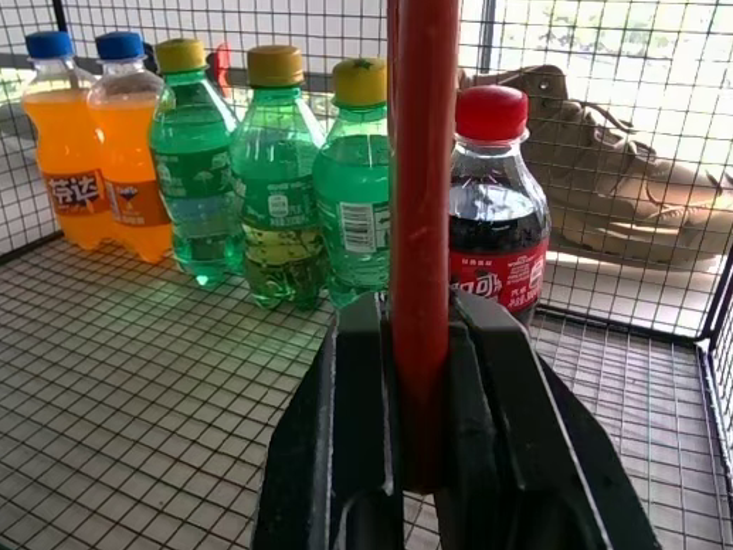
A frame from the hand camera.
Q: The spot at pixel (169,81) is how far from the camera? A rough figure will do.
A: 34 cm
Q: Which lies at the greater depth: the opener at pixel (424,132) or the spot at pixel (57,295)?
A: the spot at pixel (57,295)
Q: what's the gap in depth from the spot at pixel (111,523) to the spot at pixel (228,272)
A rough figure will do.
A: 16 cm
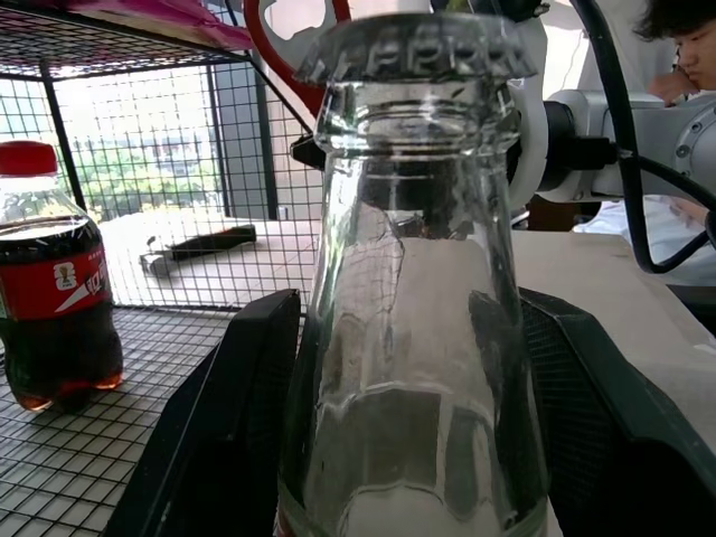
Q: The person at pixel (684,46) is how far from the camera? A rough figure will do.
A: 88 cm
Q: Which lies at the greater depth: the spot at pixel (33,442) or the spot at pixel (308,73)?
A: the spot at pixel (33,442)
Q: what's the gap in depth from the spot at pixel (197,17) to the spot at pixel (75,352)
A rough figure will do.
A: 4 cm
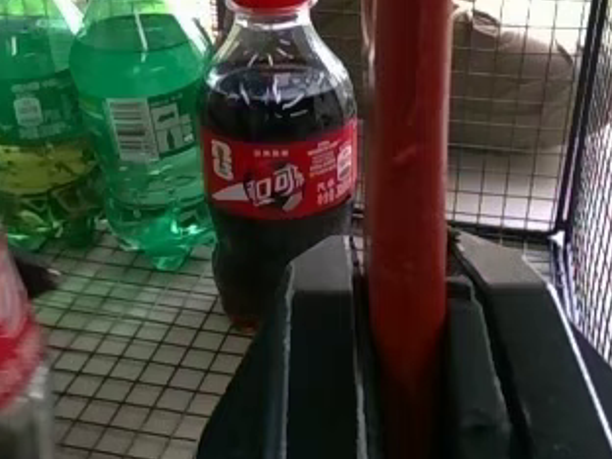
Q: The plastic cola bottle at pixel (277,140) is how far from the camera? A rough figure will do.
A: 28 cm
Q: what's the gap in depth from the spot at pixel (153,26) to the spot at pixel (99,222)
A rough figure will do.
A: 8 cm
